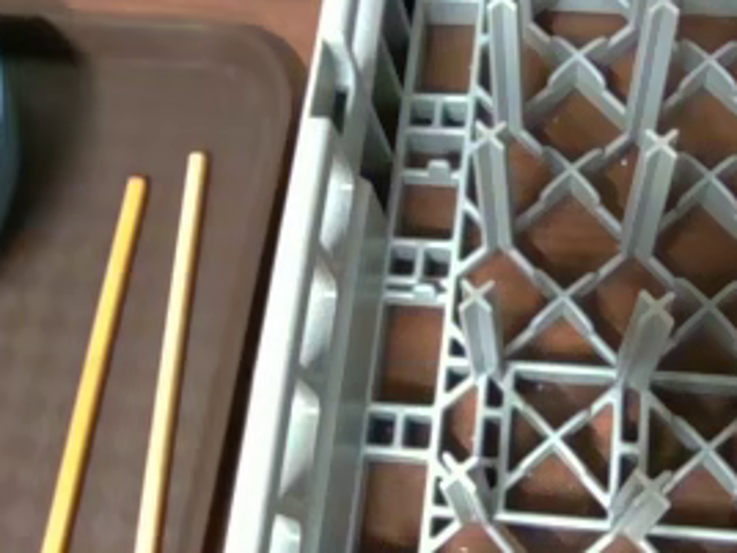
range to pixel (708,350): 32.3 cm.
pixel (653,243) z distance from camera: 32.6 cm.
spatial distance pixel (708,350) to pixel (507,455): 8.5 cm.
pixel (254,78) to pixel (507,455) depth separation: 9.3 cm.
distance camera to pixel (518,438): 32.5 cm.
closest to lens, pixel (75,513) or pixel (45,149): Pixel (75,513).
